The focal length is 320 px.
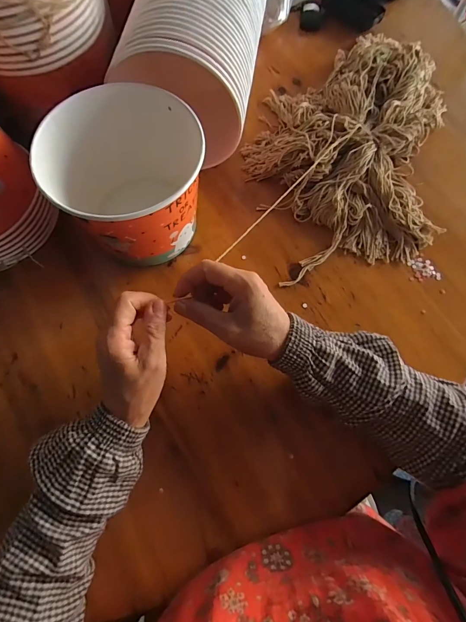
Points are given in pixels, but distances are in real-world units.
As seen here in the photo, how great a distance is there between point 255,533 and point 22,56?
53.0 centimetres

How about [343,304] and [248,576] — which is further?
[343,304]

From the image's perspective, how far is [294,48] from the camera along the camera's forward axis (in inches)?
21.30

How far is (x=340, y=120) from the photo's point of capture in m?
0.423

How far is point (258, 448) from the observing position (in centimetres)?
35.4

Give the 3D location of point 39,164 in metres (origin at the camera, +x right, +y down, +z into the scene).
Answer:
(-0.183, -0.139, 0.293)

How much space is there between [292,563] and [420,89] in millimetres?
614

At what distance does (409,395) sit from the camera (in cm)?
30.2

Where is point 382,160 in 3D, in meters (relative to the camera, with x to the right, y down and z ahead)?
(0.205, -0.208, 0.438)

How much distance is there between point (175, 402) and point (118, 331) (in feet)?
0.431

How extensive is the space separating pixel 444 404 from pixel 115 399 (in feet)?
0.955

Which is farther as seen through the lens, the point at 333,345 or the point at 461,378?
the point at 461,378

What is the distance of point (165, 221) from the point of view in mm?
318

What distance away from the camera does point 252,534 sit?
331 millimetres

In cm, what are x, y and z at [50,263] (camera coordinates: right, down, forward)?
(-23.0, -6.1, 39.6)

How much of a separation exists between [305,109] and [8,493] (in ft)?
1.895

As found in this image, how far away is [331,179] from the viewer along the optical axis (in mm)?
429

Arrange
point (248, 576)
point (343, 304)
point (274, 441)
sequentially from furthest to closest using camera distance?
1. point (343, 304)
2. point (274, 441)
3. point (248, 576)

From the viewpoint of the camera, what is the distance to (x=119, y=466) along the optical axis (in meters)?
0.272

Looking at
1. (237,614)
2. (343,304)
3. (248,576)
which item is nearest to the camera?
(237,614)

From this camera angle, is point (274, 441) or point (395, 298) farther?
point (395, 298)

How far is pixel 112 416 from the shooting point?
27.5cm

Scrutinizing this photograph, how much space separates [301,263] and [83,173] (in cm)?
28.2
